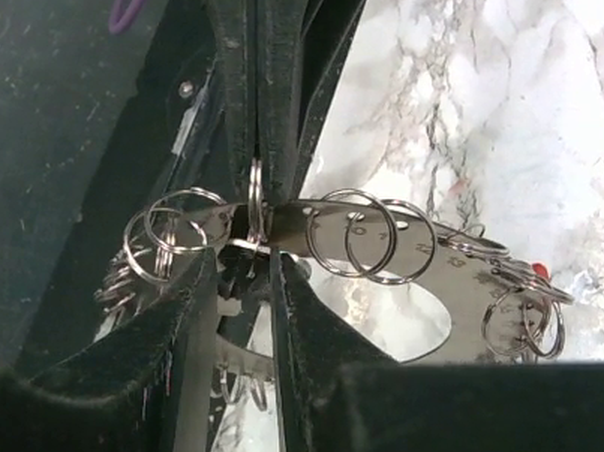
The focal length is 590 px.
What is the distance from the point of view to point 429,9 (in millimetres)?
381

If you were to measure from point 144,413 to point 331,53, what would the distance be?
0.11 m

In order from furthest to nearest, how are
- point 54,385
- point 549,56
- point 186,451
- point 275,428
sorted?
point 549,56
point 275,428
point 186,451
point 54,385

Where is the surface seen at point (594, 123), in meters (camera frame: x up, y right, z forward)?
(0.057, 0.160, 0.328)

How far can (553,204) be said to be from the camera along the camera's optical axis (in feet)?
1.05

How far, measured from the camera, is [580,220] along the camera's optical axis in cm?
31.5

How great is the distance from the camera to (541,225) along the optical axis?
12.58 inches

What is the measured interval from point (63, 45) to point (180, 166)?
173 mm

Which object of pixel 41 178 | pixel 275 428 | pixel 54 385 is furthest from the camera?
pixel 41 178

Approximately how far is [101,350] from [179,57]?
372mm

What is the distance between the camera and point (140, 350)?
87 mm

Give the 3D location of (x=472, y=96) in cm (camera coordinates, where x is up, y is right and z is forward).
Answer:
(7.8, 10.2, 35.3)

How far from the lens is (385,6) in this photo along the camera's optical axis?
0.39 m

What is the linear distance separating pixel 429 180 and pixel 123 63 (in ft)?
0.82

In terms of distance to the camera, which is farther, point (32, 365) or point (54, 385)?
point (32, 365)

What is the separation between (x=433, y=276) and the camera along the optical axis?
0.16m

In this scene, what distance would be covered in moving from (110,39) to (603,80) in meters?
0.35

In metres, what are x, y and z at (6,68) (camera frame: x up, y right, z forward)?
(0.134, -0.251, 0.478)

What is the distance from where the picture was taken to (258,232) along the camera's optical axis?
5.84 inches

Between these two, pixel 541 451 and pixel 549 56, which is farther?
pixel 549 56

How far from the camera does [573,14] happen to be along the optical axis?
351 mm

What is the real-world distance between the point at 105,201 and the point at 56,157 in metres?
0.06
